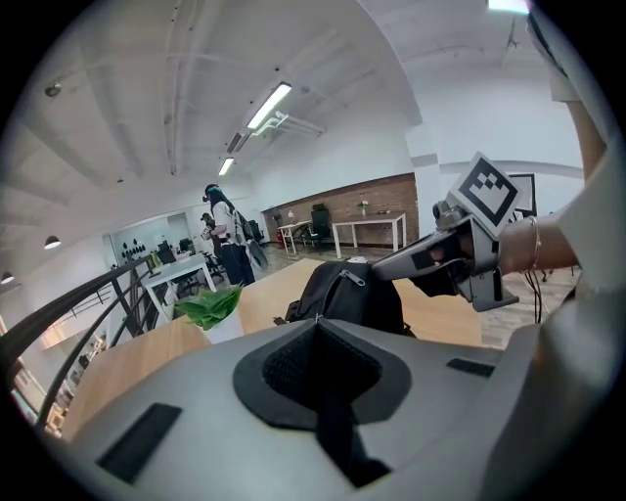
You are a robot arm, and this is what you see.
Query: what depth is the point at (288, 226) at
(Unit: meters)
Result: 3.66 m
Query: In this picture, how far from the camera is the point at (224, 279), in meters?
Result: 2.96 m
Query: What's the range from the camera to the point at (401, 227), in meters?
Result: 2.56 m
